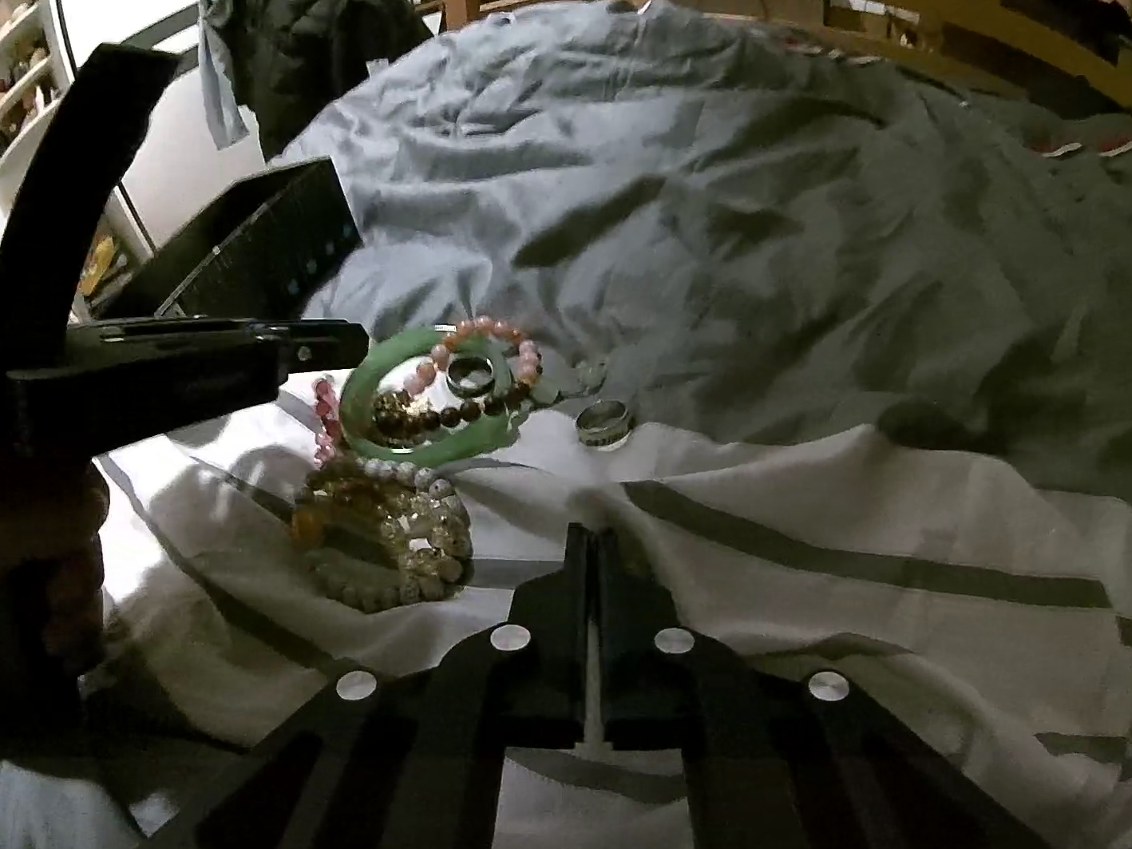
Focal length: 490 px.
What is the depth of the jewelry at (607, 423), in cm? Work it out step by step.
Actual size ≈ 2.0 cm
Edge pixels: (575, 423), (631, 423)
Apparent size = 631 - 575 = 56 px
Depth = focal length × actual size / apparent size = 490 × 2.0 / 56 = 17.5 cm
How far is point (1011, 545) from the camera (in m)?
0.11
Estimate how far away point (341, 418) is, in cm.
17.7
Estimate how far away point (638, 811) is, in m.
0.10
